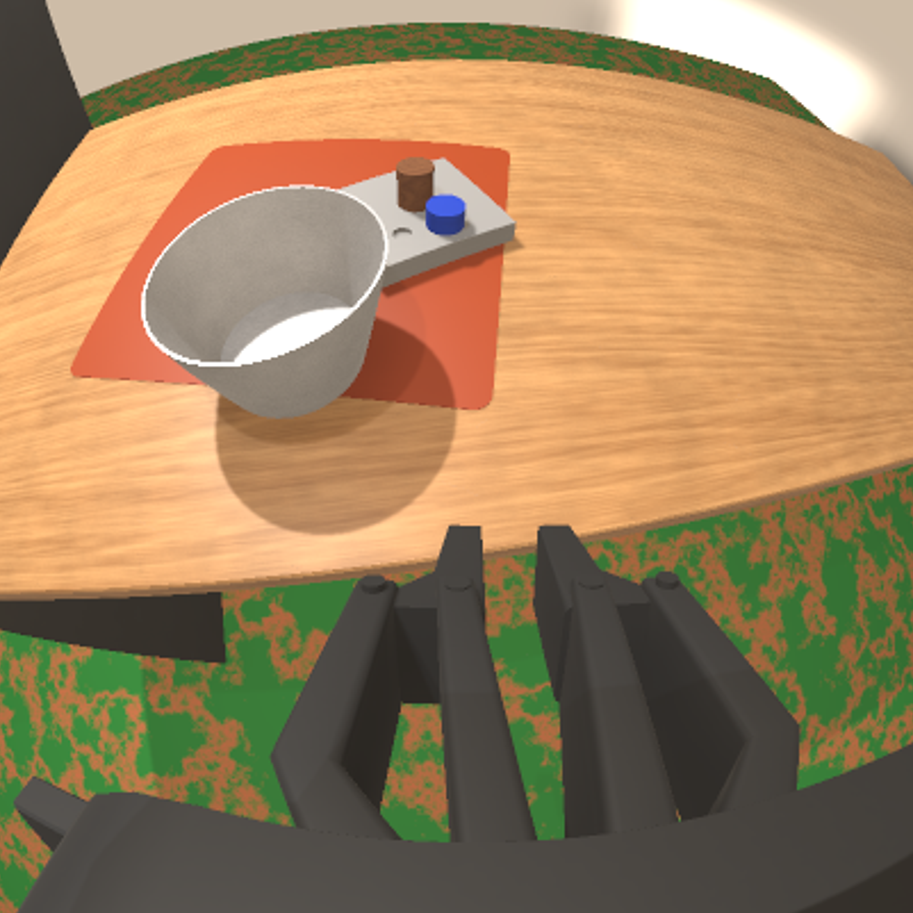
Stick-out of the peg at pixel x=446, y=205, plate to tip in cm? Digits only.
2
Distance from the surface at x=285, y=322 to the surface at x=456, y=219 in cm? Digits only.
17
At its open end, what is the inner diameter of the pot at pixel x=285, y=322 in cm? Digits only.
17
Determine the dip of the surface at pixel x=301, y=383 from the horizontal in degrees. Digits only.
76
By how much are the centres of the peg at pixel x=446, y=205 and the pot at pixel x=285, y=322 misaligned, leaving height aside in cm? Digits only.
18
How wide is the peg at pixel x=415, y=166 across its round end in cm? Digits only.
3
